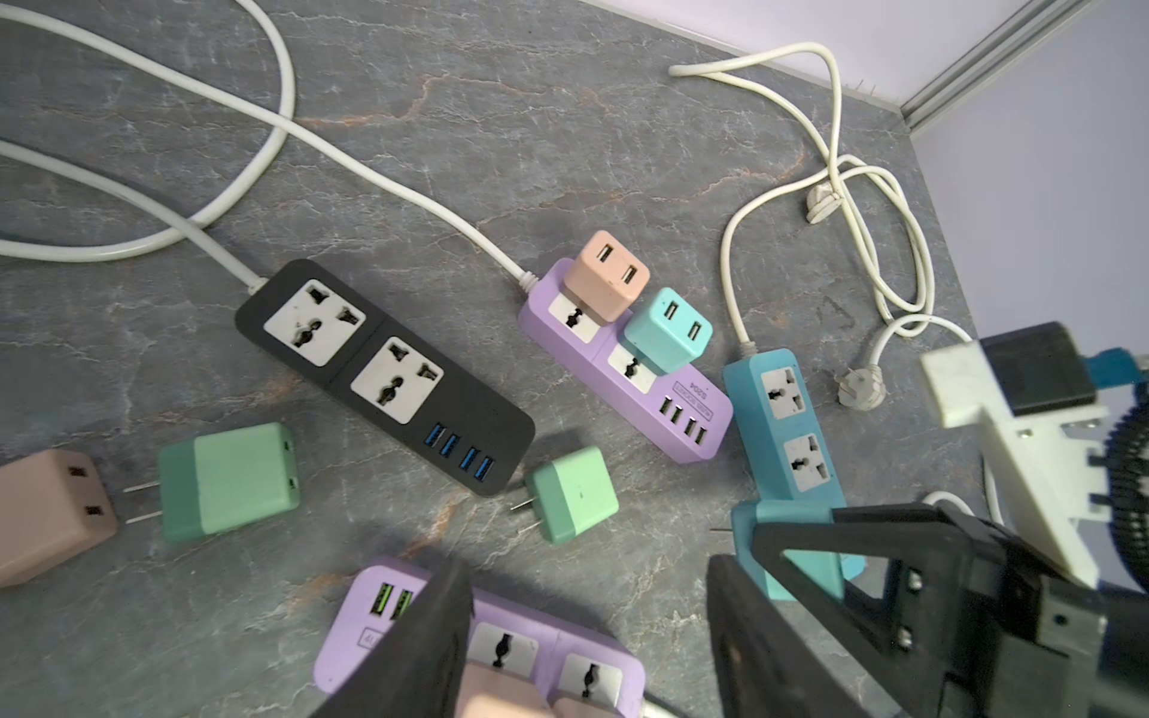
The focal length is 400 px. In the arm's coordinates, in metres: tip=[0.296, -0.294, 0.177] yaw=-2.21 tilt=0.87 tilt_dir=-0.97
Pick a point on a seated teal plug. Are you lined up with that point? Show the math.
Seated teal plug: at (668, 332)
Going straight down, the gripper lands at: (478, 541)
Error right in the image ~ 0.087 m
Error up in the image ~ 0.104 m
Image right, in the arm's axes = (cos(yaw), sin(yaw)) = (cos(-2.21), sin(-2.21)) = (-0.597, -0.803)
Image up, in the arm's axes = (-sin(yaw), cos(yaw)) = (0.803, -0.597)
Move = error right * image right + error up * image up = 0.087 * (-0.597, -0.803) + 0.104 * (0.803, -0.597) = (0.032, -0.132) m
New position = tip + move = (0.296, -0.294) + (0.032, -0.132) = (0.328, -0.426) m
Distance to move = sqrt(0.032**2 + (-0.132)**2) = 0.136 m
Lined up (within 0.02 m)? 0.136 >= 0.02, so no
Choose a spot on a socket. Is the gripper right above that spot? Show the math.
Socket: at (676, 407)
Going straight down, the gripper lands at: (478, 541)
Error right in the image ~ 0.121 m
Error up in the image ~ 0.076 m
Image right, in the arm's axes = (cos(yaw), sin(yaw)) = (cos(-2.21), sin(-2.21)) = (-0.597, -0.803)
Image up, in the arm's axes = (-sin(yaw), cos(yaw)) = (0.803, -0.597)
Move = error right * image right + error up * image up = 0.121 * (-0.597, -0.803) + 0.076 * (0.803, -0.597) = (-0.011, -0.143) m
New position = tip + move = (0.296, -0.294) + (-0.011, -0.143) = (0.285, -0.437) m
Distance to move = sqrt((-0.011)**2 + (-0.143)**2) = 0.143 m
Lined up (within 0.02 m)? 0.143 >= 0.02, so no
